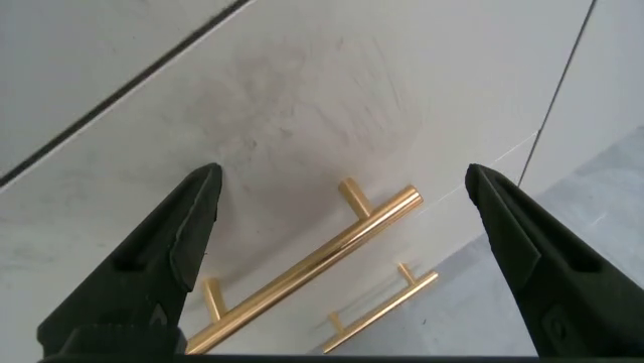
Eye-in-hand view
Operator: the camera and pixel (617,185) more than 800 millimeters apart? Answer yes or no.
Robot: No.
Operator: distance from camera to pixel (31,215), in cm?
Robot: 10 centimeters.
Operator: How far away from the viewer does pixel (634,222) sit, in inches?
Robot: 20 inches.
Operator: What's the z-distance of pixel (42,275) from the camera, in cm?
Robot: 12 centimeters.
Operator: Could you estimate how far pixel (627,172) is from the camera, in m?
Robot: 0.54 meters.
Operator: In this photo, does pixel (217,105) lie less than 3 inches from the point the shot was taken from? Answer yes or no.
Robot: No.
